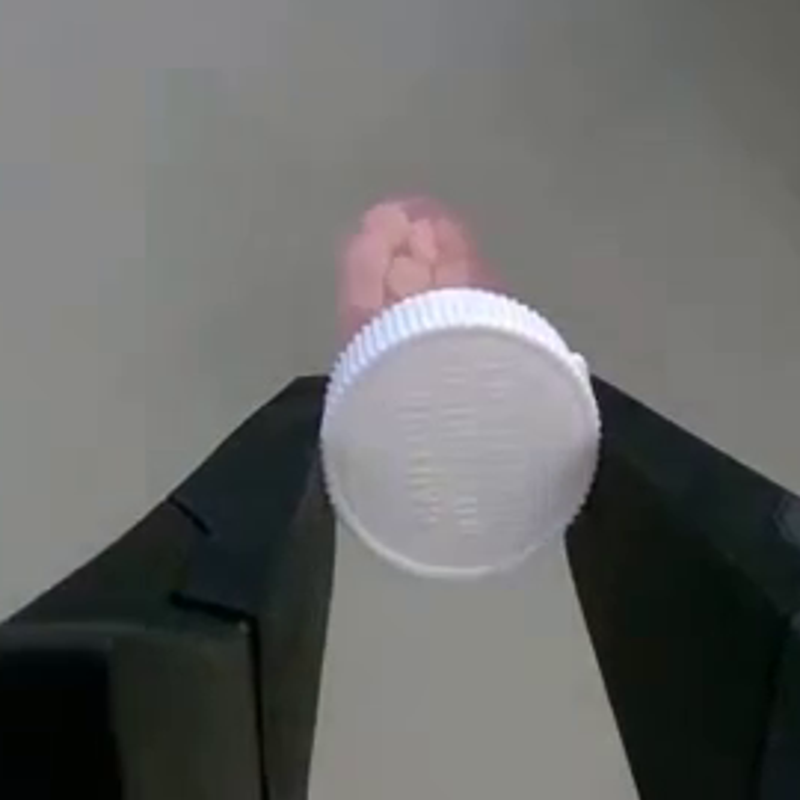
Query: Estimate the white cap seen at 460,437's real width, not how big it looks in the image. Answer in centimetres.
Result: 2.3 cm
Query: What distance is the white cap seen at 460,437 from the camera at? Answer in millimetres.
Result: Roughly 76 mm.
